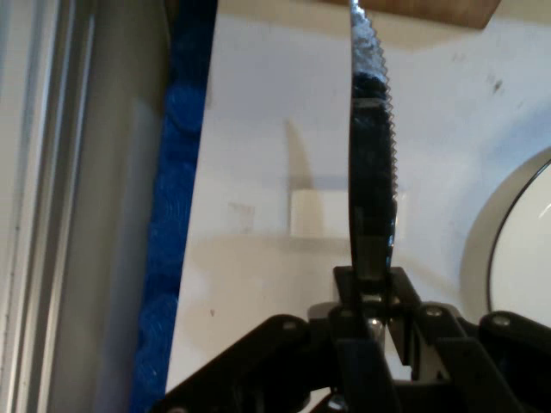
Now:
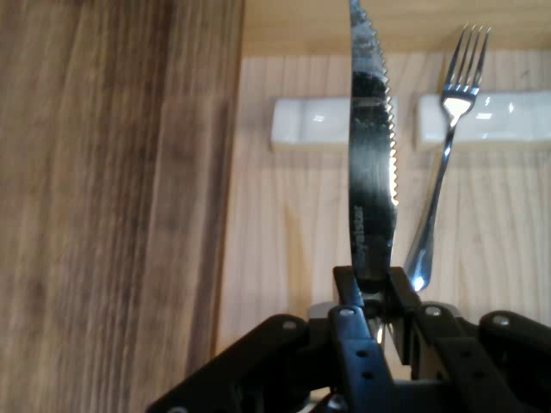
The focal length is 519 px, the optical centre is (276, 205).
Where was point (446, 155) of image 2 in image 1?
out of view
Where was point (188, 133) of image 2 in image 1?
out of view
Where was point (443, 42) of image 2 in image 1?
out of view
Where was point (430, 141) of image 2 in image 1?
out of view
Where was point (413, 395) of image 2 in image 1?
on the gripper
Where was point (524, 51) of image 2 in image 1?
out of view
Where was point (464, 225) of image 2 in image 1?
out of view
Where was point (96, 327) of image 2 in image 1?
out of view
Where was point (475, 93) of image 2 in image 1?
out of view
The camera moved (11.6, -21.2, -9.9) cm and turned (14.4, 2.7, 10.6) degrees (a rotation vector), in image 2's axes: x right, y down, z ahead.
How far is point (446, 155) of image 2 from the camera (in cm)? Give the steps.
Same point in image 1: out of view, so can't triangulate
Depth ~ 41.6 cm
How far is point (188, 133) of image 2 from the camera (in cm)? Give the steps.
Same point in image 1: out of view, so can't triangulate
Depth ~ 35.7 cm
